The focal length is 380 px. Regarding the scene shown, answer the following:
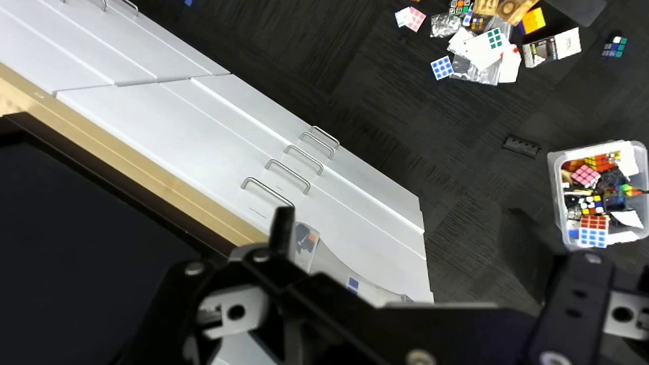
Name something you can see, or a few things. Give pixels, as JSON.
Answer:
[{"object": "basket", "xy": [327, 267]}]

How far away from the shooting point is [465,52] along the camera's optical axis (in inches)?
48.87

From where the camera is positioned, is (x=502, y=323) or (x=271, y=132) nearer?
(x=502, y=323)

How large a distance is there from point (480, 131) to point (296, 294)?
1.375 m

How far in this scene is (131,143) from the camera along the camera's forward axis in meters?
0.639

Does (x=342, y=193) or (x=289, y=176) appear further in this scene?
(x=342, y=193)

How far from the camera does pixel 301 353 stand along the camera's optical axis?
0.328 feet

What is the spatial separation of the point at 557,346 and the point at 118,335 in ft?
1.470

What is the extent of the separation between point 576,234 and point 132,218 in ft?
4.323

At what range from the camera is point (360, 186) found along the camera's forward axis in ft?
3.538

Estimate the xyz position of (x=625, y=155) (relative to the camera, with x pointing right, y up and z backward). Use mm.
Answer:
(917, 81, -1150)

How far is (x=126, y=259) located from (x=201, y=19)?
3.783 ft

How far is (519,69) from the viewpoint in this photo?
1243 mm

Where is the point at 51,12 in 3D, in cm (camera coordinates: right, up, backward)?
(-63.9, 39.8, -89.3)

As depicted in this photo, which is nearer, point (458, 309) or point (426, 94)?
point (458, 309)

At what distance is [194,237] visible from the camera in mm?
575

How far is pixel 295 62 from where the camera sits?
1375 mm

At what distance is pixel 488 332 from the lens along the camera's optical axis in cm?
8.8
